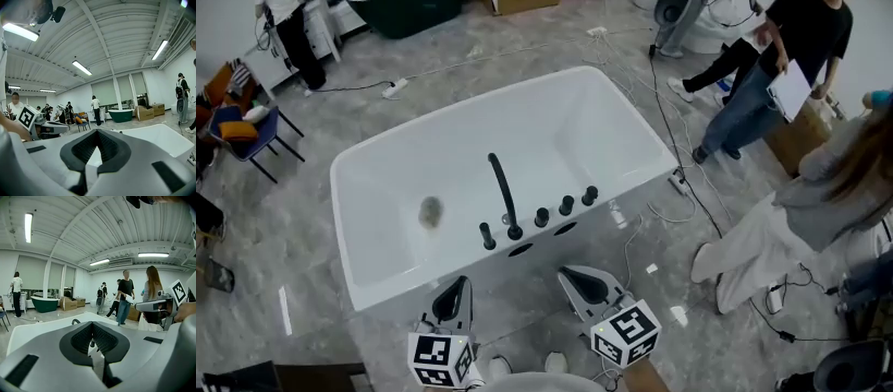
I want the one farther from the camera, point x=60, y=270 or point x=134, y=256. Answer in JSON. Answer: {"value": "point x=60, y=270"}
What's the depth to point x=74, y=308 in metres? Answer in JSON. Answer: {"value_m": 2.80}
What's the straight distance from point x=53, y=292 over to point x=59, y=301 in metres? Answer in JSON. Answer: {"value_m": 0.60}
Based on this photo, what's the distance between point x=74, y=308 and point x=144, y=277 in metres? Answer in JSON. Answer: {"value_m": 4.02}
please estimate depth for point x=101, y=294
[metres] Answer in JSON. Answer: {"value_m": 2.58}
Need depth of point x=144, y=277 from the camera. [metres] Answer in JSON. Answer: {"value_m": 2.58}
